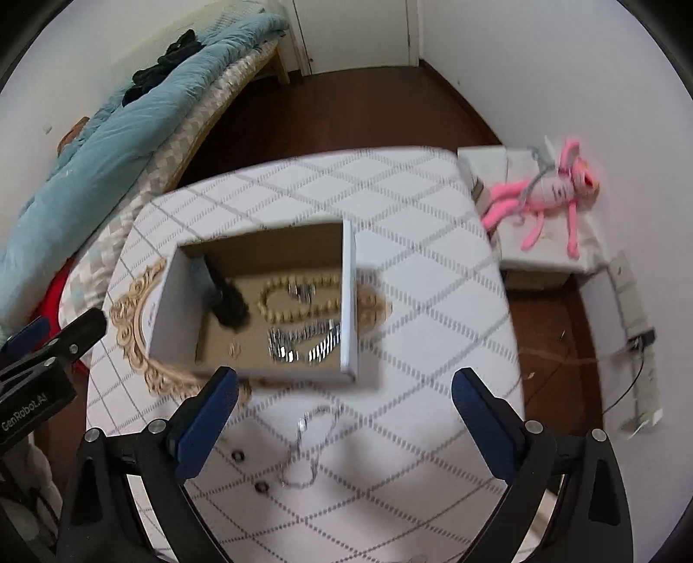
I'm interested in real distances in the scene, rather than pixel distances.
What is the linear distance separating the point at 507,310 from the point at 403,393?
0.131m

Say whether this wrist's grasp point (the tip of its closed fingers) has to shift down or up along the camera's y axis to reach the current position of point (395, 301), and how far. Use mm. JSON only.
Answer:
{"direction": "up", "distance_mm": 30}

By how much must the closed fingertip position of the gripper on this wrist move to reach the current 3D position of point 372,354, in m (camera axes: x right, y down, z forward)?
(0.023, 0.017, 0.102)

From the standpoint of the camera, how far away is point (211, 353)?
0.819ft

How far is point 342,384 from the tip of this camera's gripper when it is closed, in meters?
0.103

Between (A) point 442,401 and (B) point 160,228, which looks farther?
(B) point 160,228

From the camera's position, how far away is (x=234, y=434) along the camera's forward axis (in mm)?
214

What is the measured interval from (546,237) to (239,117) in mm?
1788

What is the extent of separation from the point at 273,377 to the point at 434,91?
1.812m

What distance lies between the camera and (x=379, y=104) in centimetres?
120.7

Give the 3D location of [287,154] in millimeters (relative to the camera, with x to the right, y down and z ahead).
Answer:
(-259, -634, 1076)

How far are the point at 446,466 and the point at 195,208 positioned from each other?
458 mm

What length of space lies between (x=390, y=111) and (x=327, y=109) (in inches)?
13.87

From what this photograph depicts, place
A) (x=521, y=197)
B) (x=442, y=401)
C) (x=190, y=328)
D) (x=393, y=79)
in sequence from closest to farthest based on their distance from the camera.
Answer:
(x=442, y=401), (x=190, y=328), (x=521, y=197), (x=393, y=79)

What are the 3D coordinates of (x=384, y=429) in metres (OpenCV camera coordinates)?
(0.033, 0.113, 0.203)

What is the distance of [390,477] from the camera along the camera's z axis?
0.601 ft

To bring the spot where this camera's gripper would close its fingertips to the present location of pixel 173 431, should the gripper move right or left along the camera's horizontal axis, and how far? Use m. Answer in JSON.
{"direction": "left", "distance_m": 0.054}

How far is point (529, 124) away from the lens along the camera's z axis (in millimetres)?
614

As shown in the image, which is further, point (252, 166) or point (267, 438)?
point (252, 166)

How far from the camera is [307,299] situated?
0.258 meters

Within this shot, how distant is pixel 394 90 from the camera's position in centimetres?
128.3

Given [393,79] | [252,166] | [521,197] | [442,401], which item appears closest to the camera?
[442,401]

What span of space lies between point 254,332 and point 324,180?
0.707 ft

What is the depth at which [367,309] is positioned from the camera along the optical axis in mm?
250

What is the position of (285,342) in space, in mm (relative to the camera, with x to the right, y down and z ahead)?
(-55, 45, 244)

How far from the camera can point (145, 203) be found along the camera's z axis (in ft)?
1.424

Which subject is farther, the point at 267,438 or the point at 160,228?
the point at 160,228
